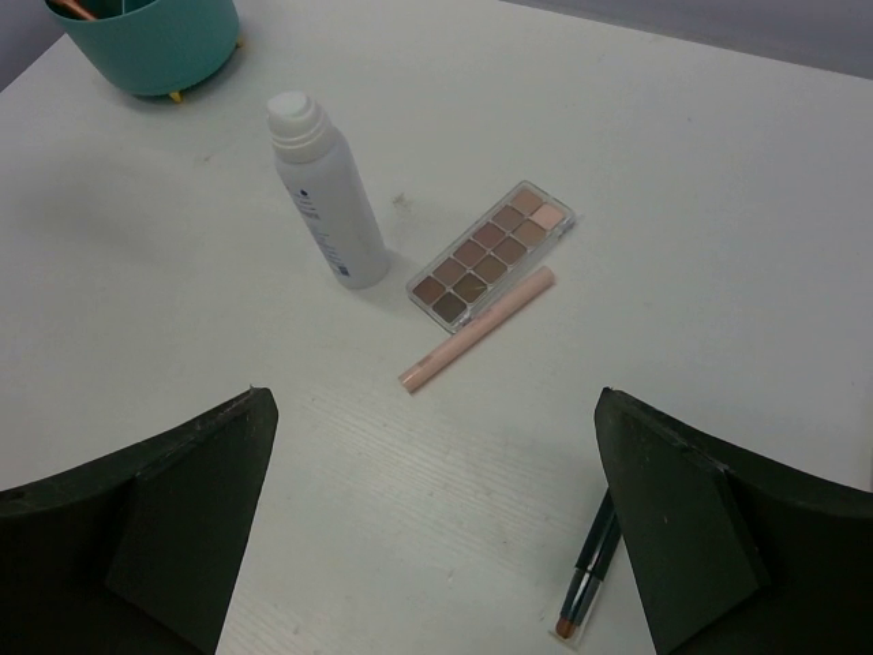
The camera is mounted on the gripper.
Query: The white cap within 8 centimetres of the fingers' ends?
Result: No.
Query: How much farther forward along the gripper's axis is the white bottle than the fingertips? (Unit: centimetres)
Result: 17.2 centimetres.
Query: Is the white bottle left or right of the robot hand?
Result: Left.
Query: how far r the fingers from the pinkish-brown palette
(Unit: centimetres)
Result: 25.4 centimetres.
